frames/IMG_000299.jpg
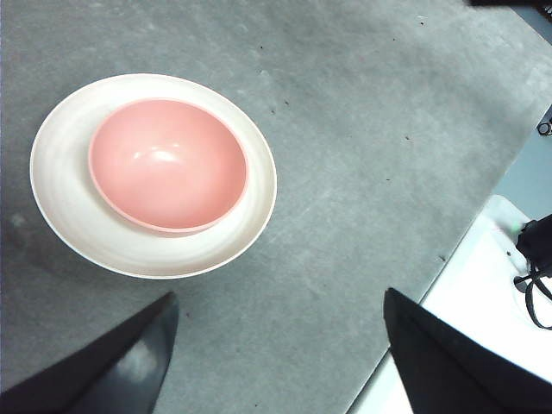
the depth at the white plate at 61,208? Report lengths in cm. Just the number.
28
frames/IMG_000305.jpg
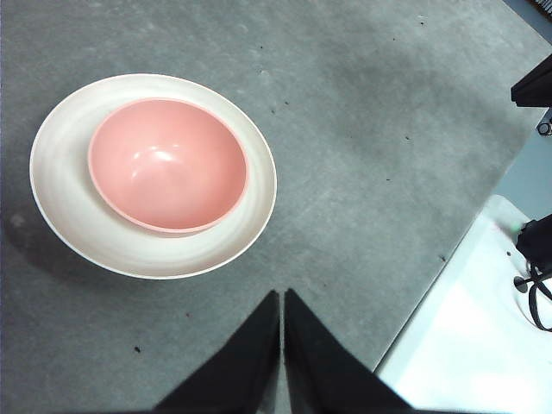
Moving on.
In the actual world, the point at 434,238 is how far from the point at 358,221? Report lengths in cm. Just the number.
10
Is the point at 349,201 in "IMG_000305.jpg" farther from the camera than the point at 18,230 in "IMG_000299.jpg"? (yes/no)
Yes.
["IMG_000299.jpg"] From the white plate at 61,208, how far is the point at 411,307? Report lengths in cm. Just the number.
26
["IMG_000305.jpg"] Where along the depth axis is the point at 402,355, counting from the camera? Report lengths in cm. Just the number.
37
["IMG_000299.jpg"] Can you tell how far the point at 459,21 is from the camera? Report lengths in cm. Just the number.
70
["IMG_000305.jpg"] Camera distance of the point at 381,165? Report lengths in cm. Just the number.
47
